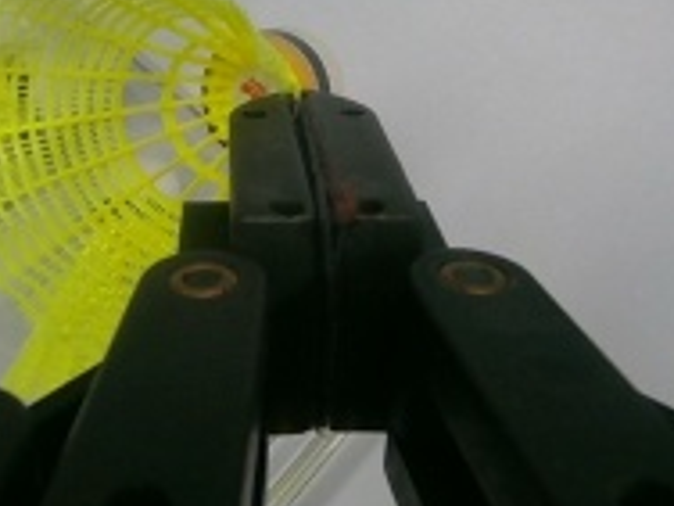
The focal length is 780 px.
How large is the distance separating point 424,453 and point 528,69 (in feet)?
0.724

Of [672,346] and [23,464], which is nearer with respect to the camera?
[23,464]

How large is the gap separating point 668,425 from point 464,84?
22.5cm

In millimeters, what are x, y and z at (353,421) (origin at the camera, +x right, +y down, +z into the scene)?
(2, 20, 95)

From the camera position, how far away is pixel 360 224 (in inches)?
3.58

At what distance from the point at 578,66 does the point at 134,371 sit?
0.253 meters

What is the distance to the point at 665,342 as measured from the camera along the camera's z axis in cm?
30.0

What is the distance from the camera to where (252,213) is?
9.2 cm

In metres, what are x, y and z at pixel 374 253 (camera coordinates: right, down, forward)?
(0.004, 0.000, 0.091)

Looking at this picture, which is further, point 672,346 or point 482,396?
point 672,346

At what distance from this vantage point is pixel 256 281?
0.081 metres

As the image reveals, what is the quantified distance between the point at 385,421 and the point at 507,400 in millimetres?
33

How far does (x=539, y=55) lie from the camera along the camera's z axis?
281mm

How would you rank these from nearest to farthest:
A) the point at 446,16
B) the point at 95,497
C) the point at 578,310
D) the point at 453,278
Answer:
1. the point at 95,497
2. the point at 453,278
3. the point at 446,16
4. the point at 578,310

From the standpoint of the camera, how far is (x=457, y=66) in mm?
275

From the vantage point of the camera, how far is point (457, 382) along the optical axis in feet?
0.234

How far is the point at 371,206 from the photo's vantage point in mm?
96

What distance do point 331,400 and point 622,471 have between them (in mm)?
41

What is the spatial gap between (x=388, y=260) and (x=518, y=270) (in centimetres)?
1.5

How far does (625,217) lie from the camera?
29.3 centimetres

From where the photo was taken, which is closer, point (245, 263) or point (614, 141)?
point (245, 263)

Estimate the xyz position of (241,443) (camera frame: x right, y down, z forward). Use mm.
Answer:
(-7, 14, 60)

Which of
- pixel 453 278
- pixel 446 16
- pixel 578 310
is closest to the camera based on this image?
pixel 453 278
